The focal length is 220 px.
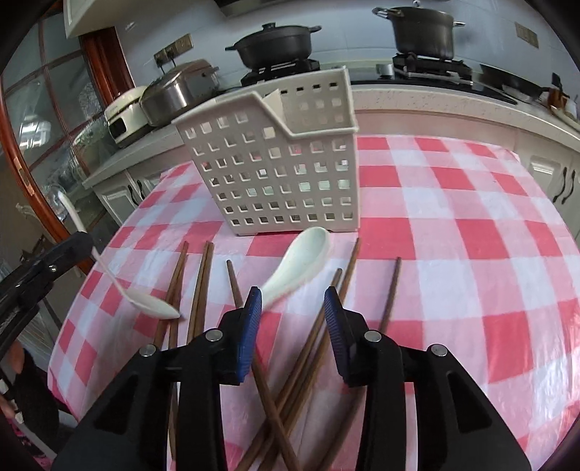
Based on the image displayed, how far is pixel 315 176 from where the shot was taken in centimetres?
17.7

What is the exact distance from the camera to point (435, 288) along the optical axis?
154 millimetres

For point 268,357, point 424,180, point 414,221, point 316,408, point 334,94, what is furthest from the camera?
point 424,180

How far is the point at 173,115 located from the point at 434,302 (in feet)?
2.869

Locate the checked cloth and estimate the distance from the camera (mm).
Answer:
(471, 225), 184 mm

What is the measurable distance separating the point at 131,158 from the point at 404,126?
0.735 meters

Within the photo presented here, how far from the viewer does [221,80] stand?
82.8 centimetres

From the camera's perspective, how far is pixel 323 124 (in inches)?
8.30

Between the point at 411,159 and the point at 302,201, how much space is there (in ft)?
0.712

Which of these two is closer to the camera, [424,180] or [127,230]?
[424,180]

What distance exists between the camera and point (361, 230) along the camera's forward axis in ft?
0.718

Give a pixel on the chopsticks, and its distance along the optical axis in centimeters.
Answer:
(203, 290), 20.8 centimeters

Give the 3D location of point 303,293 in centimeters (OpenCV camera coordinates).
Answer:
(1.0, 4.5, 18.4)

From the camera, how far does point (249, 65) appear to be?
506 mm

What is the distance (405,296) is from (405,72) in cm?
58.4

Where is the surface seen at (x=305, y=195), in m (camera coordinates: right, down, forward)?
(0.012, -0.039, 0.195)

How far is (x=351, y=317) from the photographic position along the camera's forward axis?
9.7 centimetres

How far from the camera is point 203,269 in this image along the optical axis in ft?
0.744

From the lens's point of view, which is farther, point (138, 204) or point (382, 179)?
point (138, 204)
